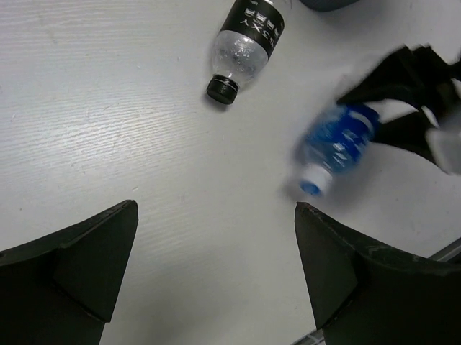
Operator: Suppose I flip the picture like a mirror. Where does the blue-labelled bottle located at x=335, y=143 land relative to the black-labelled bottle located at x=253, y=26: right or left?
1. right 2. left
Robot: 2
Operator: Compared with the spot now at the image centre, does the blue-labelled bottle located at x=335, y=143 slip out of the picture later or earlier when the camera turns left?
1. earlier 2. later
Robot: 1
